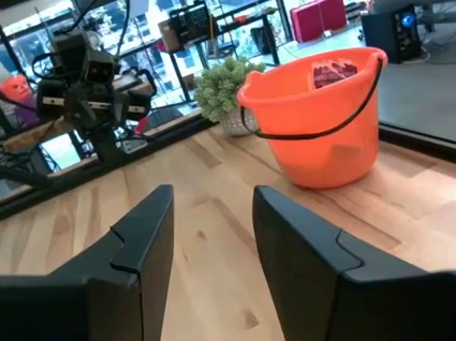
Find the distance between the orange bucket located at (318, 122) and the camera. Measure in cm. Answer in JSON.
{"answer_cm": 34.9}
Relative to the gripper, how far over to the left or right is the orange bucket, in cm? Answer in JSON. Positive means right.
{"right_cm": 11.8}
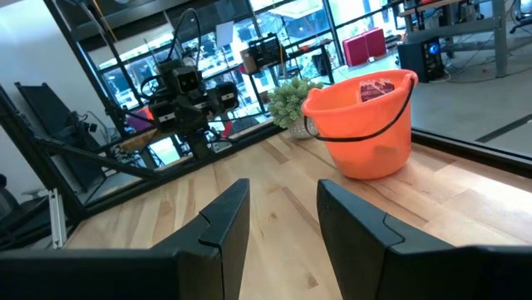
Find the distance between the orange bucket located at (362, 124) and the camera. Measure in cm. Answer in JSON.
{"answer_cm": 34.6}
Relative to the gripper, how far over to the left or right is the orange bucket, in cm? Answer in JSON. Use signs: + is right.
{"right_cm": 11.5}
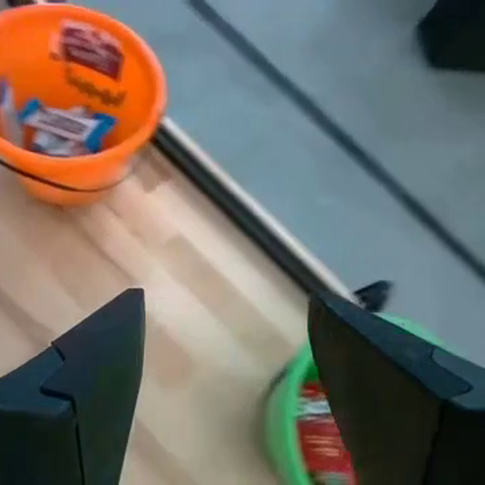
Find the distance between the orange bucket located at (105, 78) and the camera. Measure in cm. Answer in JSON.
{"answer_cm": 44.6}
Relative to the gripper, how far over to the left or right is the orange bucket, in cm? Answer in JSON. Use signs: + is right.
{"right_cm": -10.4}
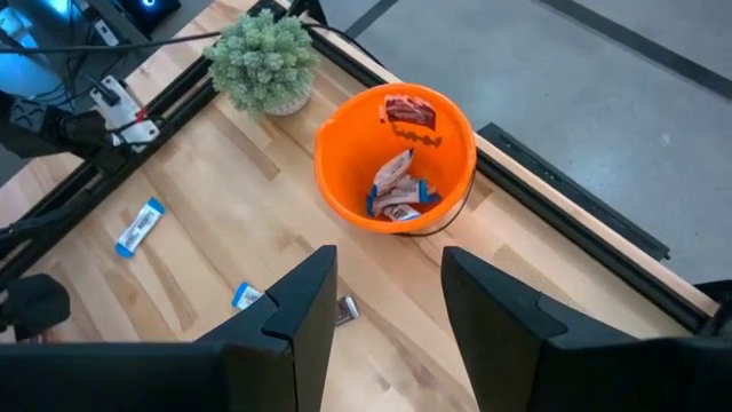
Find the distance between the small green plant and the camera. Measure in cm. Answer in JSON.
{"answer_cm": 48.2}
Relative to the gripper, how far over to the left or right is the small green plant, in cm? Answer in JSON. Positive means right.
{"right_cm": -14.2}
